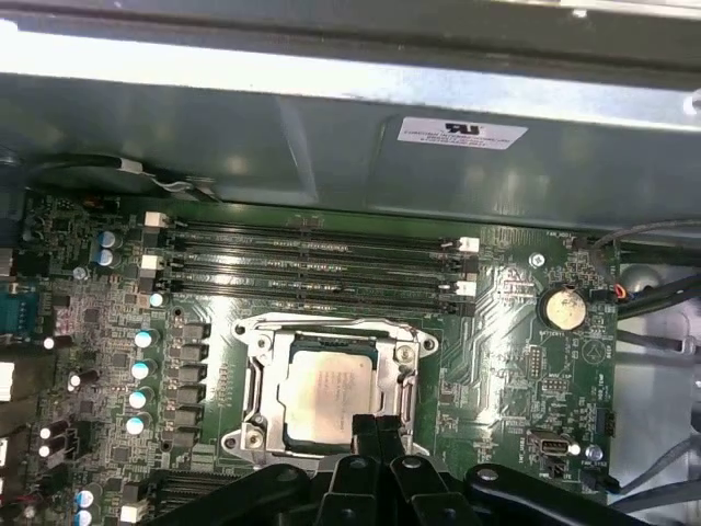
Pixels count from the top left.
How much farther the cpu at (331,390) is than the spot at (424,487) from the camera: 10.4 centimetres.
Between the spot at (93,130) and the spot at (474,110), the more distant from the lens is the spot at (93,130).
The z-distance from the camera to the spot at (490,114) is 7.3 centimetres.
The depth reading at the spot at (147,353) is 21.3 centimetres.
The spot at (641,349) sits 23.4 centimetres from the camera.
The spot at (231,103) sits 10.8 centimetres from the camera.
